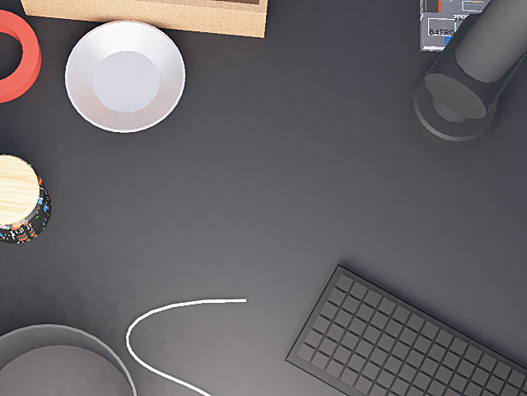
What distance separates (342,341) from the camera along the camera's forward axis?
1411 millimetres

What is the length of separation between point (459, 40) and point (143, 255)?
1.462 ft

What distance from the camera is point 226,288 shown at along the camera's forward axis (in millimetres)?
1439

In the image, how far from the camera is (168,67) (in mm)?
1498

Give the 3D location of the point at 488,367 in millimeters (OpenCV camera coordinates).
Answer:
(262, 197, 1409)

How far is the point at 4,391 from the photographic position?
139.3cm

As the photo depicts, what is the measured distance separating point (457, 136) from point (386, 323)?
24.3 centimetres

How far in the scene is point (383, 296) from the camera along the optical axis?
1.430m

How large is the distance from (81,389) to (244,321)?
20.4 cm

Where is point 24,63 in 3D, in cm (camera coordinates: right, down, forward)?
(-29.2, -16.3, 147.9)

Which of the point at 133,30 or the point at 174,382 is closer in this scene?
the point at 174,382

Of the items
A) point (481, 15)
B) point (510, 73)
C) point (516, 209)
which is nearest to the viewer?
point (481, 15)

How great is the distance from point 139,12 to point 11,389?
477 millimetres

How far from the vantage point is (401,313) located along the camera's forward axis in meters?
1.422

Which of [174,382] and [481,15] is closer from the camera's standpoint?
[481,15]

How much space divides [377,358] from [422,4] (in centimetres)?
45.3

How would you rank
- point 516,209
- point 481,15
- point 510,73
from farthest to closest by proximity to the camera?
point 516,209 → point 510,73 → point 481,15

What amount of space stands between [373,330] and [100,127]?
15.98 inches

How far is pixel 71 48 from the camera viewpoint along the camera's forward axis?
4.962ft

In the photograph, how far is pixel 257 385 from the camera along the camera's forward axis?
1410 mm

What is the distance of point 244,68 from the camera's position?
4.968 ft

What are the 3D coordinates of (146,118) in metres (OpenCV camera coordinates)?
(-0.143, -0.097, 1.476)
